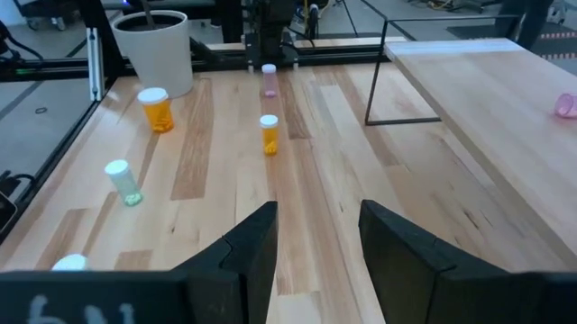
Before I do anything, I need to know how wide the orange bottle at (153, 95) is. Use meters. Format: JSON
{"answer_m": 0.042}
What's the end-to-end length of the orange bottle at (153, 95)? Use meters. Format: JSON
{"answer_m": 0.074}
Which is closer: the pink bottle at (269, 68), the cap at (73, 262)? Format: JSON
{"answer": "cap"}
